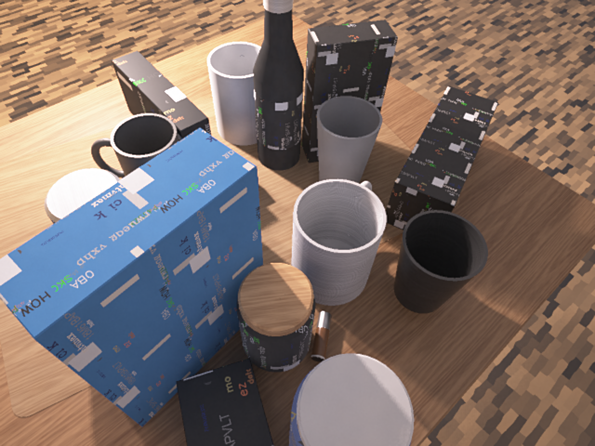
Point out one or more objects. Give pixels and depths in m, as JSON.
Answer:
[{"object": "box", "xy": [441, 157], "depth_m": 0.514}, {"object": "mug", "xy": [234, 91], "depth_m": 0.550}, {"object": "battery", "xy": [321, 336], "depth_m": 0.444}]

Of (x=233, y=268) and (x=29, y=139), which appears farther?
(x=29, y=139)

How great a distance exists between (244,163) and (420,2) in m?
2.272

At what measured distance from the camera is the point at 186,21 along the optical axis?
6.594ft

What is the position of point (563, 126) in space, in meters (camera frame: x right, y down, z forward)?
(1.021, -0.369, 1.654)

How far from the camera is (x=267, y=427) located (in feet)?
1.241

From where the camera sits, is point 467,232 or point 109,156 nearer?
point 467,232

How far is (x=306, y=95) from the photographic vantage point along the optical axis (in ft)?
1.794

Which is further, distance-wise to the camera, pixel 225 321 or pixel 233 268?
pixel 225 321

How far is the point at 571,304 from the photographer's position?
120.6 cm

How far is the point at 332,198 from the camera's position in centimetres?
46.4

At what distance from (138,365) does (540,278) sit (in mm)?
449

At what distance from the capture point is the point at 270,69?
477 millimetres

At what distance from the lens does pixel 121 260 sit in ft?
0.830

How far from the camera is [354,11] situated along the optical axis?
83.22 inches

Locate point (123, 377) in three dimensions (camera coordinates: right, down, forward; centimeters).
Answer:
(-12.9, 11.5, 32.0)

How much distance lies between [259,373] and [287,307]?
0.112 m

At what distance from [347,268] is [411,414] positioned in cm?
15.4
